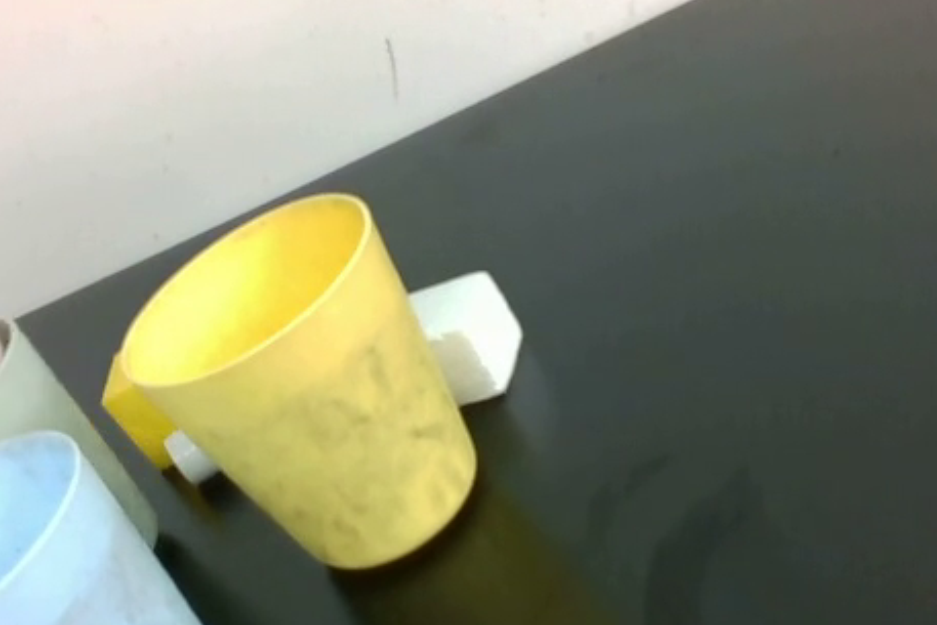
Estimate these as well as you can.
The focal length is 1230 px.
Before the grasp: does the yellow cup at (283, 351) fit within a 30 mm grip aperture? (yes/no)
No
